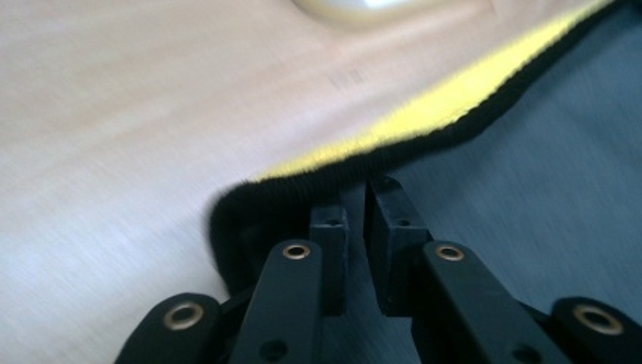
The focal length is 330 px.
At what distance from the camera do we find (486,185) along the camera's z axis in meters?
0.131

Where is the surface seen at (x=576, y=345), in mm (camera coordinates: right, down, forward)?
(41, 26, 52)

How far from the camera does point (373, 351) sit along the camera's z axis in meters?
0.087

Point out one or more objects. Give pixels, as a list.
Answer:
- yellow strip (456, 99)

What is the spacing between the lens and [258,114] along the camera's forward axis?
0.144m

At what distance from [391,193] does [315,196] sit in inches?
0.83

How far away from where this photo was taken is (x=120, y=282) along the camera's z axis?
0.341 feet

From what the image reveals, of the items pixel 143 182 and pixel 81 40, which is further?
pixel 81 40

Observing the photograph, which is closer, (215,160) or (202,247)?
(202,247)

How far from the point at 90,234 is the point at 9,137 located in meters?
0.050

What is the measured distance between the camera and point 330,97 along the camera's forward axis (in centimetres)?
15.7

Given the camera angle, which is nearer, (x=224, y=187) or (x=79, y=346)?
(x=79, y=346)

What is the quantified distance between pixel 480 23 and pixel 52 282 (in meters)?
0.255

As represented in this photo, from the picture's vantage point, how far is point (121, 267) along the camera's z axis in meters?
0.106

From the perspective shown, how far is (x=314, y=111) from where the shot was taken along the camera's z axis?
0.496 feet

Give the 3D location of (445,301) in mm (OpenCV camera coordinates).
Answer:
(22, 21, 57)

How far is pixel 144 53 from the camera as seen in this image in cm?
14.8

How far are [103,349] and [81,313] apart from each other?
0.013 meters
